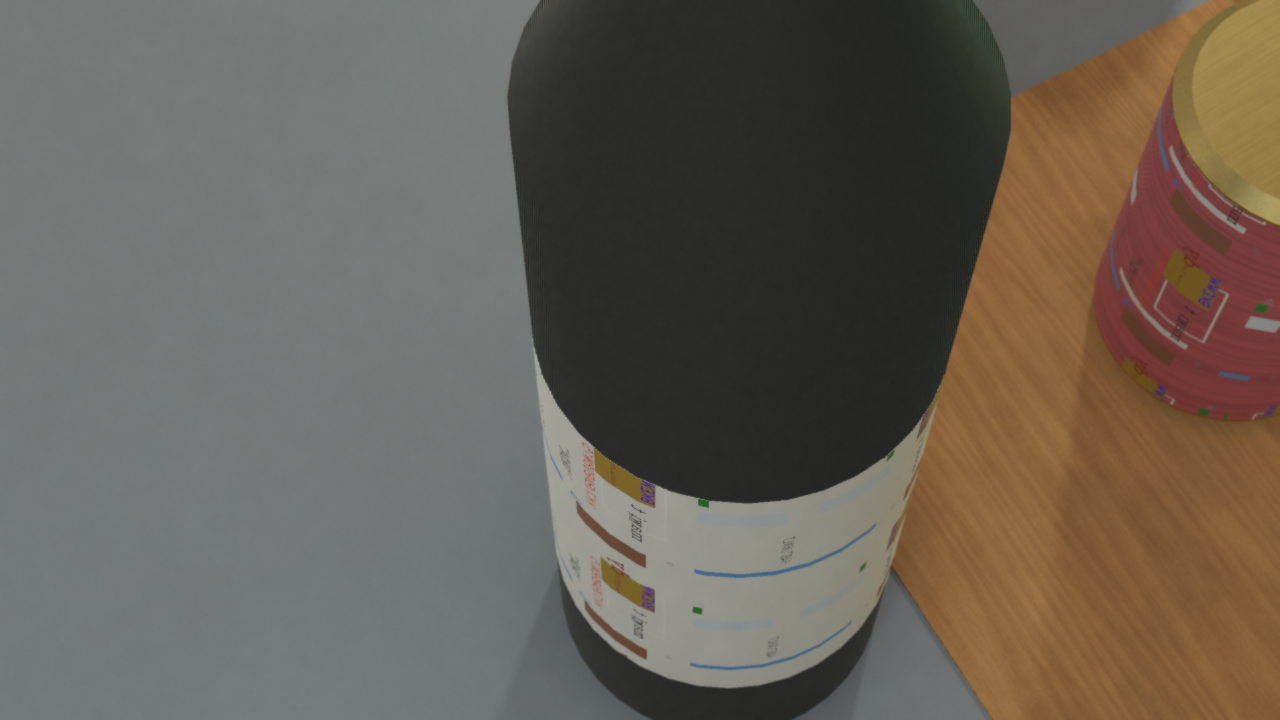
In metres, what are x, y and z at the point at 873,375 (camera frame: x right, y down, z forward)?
(0.042, 0.003, 0.365)

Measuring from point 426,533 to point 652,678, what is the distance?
0.297 ft

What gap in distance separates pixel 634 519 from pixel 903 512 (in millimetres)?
75

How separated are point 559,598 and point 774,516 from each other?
6.36 inches

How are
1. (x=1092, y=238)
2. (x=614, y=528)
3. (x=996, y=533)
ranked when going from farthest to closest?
(x=1092, y=238) > (x=996, y=533) > (x=614, y=528)

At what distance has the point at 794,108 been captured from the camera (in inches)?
12.28

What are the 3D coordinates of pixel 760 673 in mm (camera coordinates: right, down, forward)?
(30, 77, 496)

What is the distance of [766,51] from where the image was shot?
1.005ft

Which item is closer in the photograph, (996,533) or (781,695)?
(781,695)

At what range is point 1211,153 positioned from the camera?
494mm

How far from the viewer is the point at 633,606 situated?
18.59 inches

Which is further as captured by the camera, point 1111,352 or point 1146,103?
point 1146,103

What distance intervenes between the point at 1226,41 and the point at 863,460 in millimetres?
180

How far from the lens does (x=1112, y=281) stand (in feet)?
1.876

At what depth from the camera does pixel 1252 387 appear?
558mm

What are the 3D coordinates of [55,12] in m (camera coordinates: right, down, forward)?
(-0.188, -0.112, 0.652)

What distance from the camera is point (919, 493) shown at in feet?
1.876

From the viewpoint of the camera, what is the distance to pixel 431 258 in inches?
23.99

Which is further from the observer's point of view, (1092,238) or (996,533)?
(1092,238)

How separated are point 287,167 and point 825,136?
0.339m

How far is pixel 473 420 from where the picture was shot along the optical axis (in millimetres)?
584

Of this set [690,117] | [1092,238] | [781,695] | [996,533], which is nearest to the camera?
[690,117]
